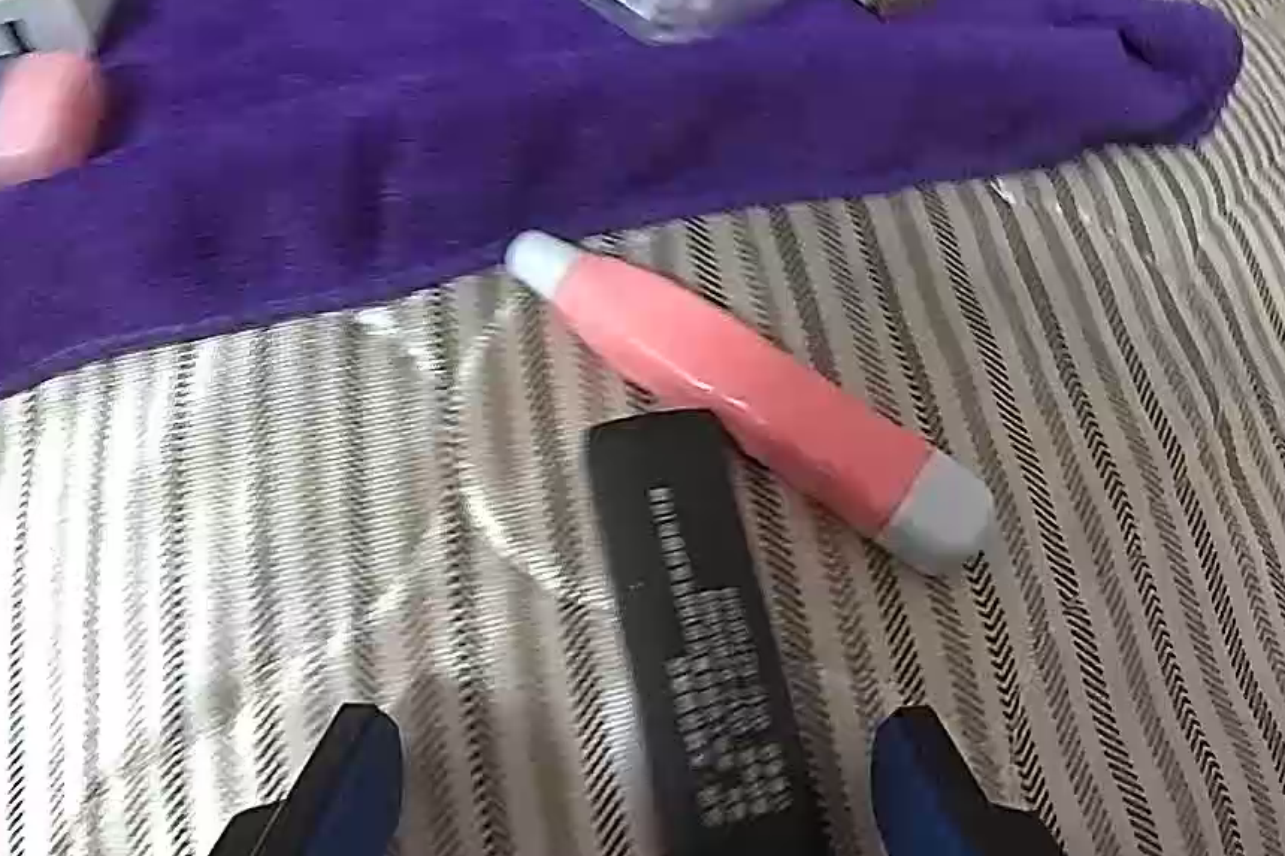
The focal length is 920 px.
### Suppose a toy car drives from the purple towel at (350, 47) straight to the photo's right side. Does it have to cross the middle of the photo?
Yes.

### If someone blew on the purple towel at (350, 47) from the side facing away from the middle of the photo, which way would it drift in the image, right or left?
Right.

